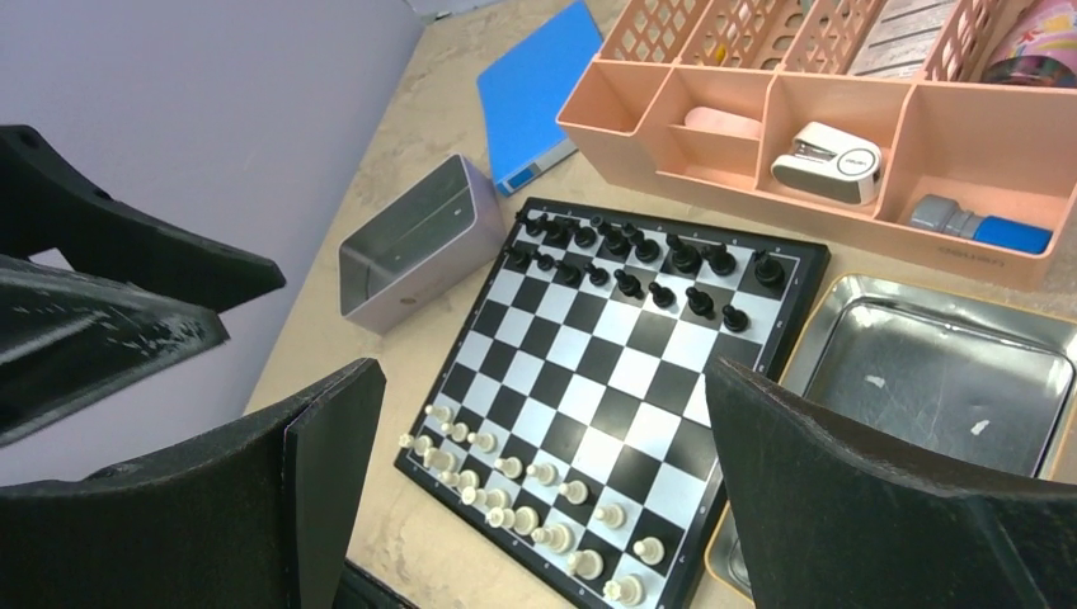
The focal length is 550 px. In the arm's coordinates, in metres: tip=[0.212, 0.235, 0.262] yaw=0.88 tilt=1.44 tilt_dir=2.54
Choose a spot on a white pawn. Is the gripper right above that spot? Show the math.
White pawn: at (648, 548)
Where the gripper would land: (769, 505)
Gap right in the image ≈ -0.076 m
Gap up in the image ≈ -0.018 m
Image right, in the arm's axes = (cos(yaw), sin(yaw)) = (cos(0.88), sin(0.88)) = (0.637, 0.771)
Image up, in the arm's axes = (-sin(yaw), cos(yaw)) = (-0.771, 0.637)
Move = gap right * image right + gap up * image up = -0.076 * (0.637, 0.771) + (-0.018) * (-0.771, 0.637) = (-0.035, -0.070) m
Target = tip + move = (0.212, 0.235) + (-0.035, -0.070) = (0.177, 0.165) m
Distance to move = sqrt((-0.035)^2 + (-0.070)^2) = 0.078 m
Lined up (within 0.02 m)? 0.078 >= 0.02, so no
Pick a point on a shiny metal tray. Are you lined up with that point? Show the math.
Shiny metal tray: at (944, 367)
Where the gripper would land: (769, 505)
Gap right in the image ≈ 0.106 m
Gap up in the image ≈ 0.067 m
Image right, in the arm's axes = (cos(yaw), sin(yaw)) = (cos(0.88), sin(0.88)) = (0.637, 0.771)
Image up, in the arm's axes = (-sin(yaw), cos(yaw)) = (-0.771, 0.637)
Move = gap right * image right + gap up * image up = 0.106 * (0.637, 0.771) + 0.067 * (-0.771, 0.637) = (0.016, 0.124) m
Target = tip + move = (0.212, 0.235) + (0.016, 0.124) = (0.228, 0.359) m
Distance to move = sqrt(0.016^2 + 0.124^2) = 0.125 m
Lined up (within 0.02 m)? 0.125 >= 0.02, so no
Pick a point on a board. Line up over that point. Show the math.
Board: at (570, 377)
Where the gripper would land: (769, 505)
Gap right in the image ≈ -0.129 m
Gap up in the image ≈ 0.109 m
Image right, in the arm's axes = (cos(yaw), sin(yaw)) = (cos(0.88), sin(0.88)) = (0.637, 0.771)
Image up, in the arm's axes = (-sin(yaw), cos(yaw)) = (-0.771, 0.637)
Move = gap right * image right + gap up * image up = -0.129 * (0.637, 0.771) + 0.109 * (-0.771, 0.637) = (-0.166, -0.030) m
Target = tip + move = (0.212, 0.235) + (-0.166, -0.030) = (0.046, 0.205) m
Distance to move = sqrt((-0.166)^2 + (-0.030)^2) = 0.169 m
Already lined up (within 0.02 m)? 0.169 >= 0.02, so no
